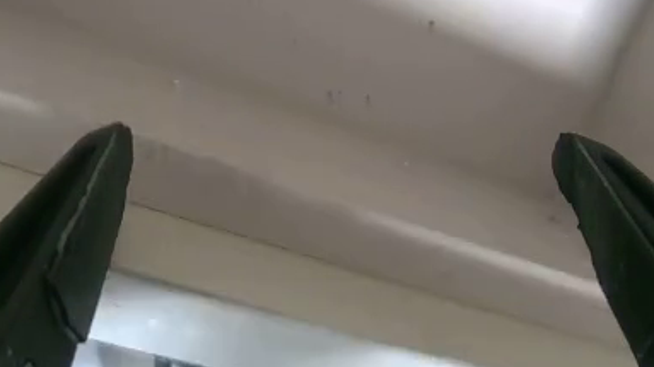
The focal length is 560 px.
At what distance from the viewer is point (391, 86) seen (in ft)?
0.918

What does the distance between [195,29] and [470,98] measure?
14.1 centimetres

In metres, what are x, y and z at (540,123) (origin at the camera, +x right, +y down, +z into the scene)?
(0.111, -0.031, 0.296)

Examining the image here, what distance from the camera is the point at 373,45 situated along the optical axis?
271 mm

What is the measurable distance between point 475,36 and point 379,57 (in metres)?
0.049

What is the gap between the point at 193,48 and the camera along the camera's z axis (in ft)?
0.848

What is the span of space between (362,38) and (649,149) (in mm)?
137

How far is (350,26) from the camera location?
0.874 feet

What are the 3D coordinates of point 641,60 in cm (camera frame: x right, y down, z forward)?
(14.9, -5.9, 26.9)

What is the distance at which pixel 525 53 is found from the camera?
0.284m

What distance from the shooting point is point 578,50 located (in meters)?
0.286

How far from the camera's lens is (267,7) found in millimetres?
258

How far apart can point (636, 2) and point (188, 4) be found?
218mm

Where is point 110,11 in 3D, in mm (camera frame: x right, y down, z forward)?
(-98, -78, 246)

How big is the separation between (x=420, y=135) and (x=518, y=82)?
5.7 centimetres

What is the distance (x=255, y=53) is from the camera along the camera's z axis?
0.865 ft

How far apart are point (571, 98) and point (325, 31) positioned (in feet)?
0.439

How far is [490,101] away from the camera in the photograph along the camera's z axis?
11.41 inches
